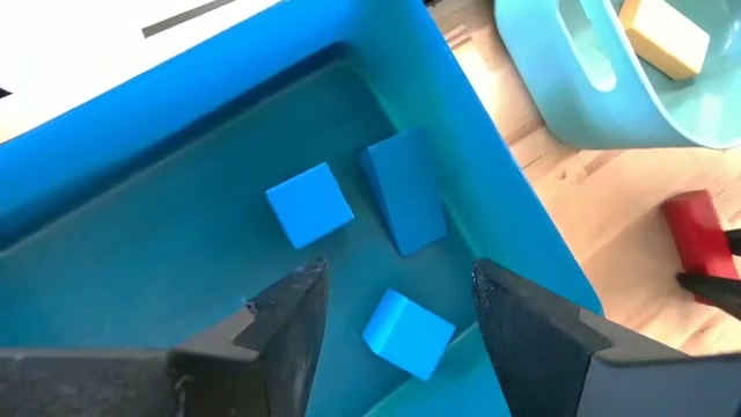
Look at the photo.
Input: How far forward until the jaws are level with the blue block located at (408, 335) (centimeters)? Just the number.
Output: 4.9
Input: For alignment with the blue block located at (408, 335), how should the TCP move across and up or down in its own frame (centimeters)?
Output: 0.6 right, 5.9 down
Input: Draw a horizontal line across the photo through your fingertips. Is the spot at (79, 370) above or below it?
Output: Below.
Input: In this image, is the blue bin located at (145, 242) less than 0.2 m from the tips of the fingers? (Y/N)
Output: Y.
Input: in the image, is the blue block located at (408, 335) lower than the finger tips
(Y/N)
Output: Y.
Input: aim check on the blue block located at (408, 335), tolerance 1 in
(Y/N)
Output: N.
